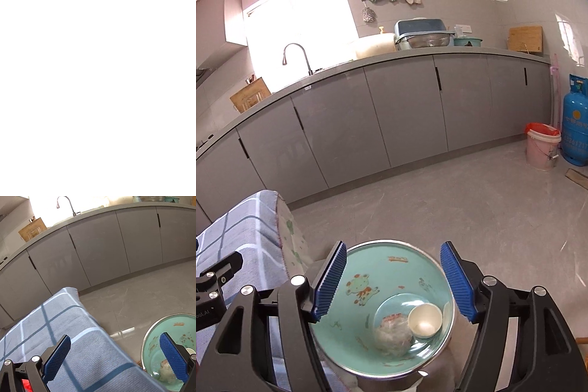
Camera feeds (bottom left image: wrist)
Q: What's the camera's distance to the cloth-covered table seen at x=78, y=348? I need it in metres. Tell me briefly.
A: The distance from the camera to the cloth-covered table seen at x=78, y=348 is 0.194 metres.
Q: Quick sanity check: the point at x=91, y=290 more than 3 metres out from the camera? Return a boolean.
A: false
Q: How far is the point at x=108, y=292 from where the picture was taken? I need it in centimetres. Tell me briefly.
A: The point at x=108, y=292 is at a depth of 113.3 centimetres.
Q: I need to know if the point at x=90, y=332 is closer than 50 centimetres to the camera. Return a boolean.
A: true
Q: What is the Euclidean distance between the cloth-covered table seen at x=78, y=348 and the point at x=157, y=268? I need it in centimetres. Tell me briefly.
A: distance from the cloth-covered table seen at x=78, y=348 to the point at x=157, y=268 is roughly 122.8 centimetres
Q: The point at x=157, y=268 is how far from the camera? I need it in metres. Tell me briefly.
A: The range from the camera to the point at x=157, y=268 is 1.131 metres.
